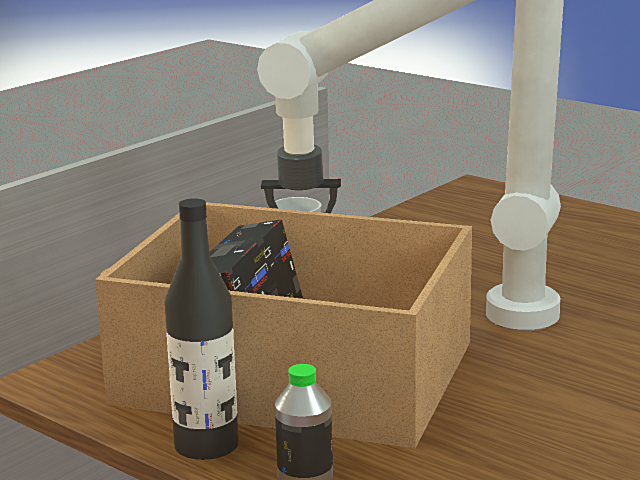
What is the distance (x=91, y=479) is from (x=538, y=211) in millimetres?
1063

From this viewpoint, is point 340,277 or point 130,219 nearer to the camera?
point 340,277

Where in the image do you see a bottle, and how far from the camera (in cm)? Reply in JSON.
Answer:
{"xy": [200, 346], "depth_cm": 147.2}

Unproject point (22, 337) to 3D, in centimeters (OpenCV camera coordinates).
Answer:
(-49.8, 16.3, 220.6)

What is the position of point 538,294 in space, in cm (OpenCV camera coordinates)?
(30.5, 7.6, 184.0)

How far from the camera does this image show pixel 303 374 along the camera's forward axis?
1.429 metres

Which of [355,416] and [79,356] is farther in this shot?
[79,356]

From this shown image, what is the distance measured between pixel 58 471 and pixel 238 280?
2.880 ft

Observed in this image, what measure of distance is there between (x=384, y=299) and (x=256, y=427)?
1.013 feet

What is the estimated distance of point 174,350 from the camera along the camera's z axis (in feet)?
4.877

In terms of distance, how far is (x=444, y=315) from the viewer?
1.626 meters

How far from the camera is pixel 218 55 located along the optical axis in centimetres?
761.4

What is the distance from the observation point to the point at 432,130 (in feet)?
19.861

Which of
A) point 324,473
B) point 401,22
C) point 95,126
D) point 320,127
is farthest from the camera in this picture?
point 95,126

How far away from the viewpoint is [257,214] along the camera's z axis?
182.6 cm

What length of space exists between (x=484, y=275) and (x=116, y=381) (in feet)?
2.131

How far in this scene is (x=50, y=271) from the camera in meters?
2.223

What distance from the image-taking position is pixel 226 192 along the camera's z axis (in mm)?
2518
